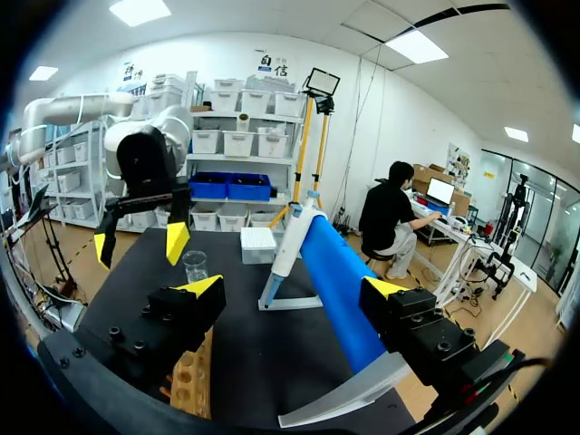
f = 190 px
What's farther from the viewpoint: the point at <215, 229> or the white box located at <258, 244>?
The point at <215, 229>
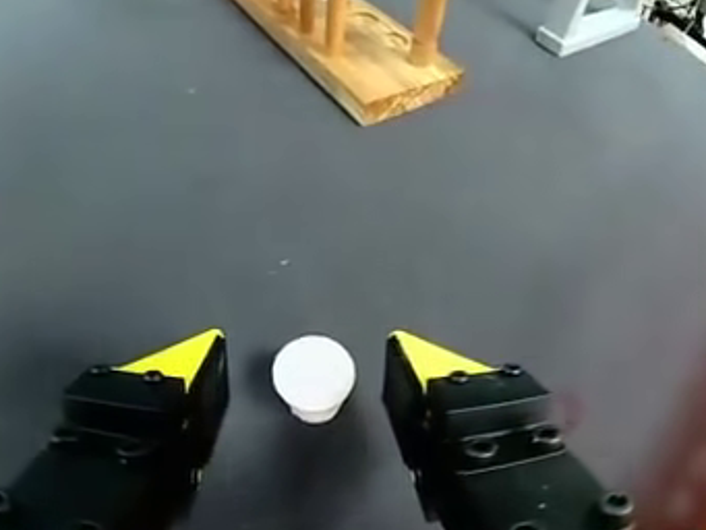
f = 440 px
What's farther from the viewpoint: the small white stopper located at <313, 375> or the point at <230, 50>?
The point at <230, 50>
